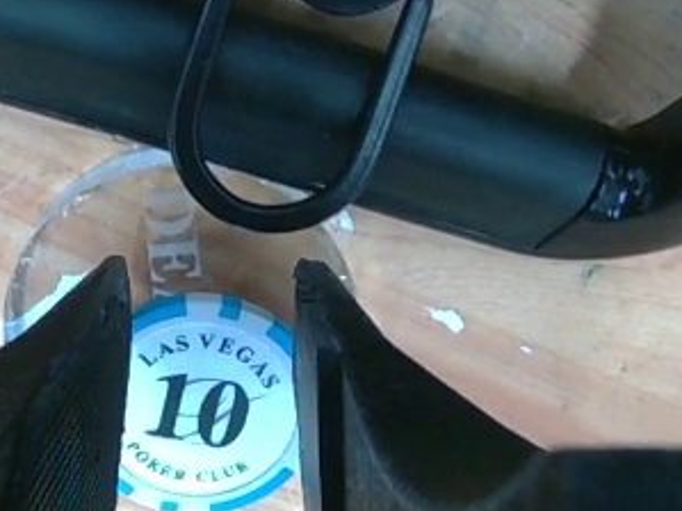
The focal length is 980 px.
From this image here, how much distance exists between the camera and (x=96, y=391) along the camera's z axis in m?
0.105

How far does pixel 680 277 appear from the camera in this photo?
17.7 centimetres

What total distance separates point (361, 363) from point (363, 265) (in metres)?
0.064

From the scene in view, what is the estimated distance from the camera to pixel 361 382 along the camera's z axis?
3.87 inches

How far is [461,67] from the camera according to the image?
0.156 metres

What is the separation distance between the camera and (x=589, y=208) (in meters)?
0.143

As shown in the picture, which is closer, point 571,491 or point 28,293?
point 571,491

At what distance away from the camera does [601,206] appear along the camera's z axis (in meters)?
0.143

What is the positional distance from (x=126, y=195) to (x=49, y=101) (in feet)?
0.082

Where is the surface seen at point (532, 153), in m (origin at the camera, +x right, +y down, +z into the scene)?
(0.026, -0.014, 0.140)

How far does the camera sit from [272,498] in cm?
18.4

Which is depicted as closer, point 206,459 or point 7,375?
point 7,375

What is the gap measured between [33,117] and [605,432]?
0.383ft

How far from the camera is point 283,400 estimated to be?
0.528 feet

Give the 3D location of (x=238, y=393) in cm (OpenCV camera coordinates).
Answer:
(-1.7, 2.2, 15.9)

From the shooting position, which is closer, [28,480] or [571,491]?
[571,491]

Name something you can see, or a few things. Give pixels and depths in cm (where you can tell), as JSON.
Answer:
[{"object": "case handle", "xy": [281, 87], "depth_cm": 12.9}, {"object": "clear round disc", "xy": [62, 254]}]

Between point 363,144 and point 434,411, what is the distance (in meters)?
0.048
